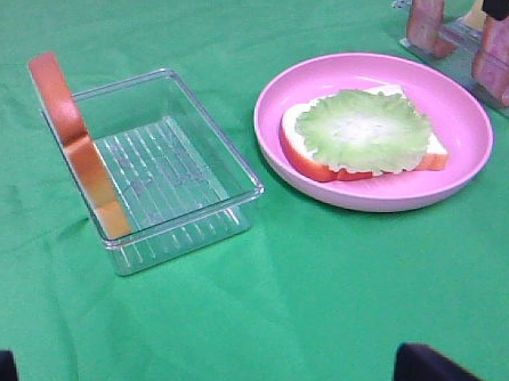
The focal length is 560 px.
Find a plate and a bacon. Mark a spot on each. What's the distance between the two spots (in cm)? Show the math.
Plate: pixel (460, 121), depth ≈ 53.2 cm
Bacon: pixel (495, 63), depth ≈ 54.5 cm
Offset in the image plane ≈ 7.0 cm
Depth offset = 54.5 - 53.2 = 1.3 cm
Distance = √(offset in the image plane² + depth offset²) = √(7.0² + 1.3²) = 7.1 cm
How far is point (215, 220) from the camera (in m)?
0.47
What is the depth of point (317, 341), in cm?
40.3
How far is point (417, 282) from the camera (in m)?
0.43
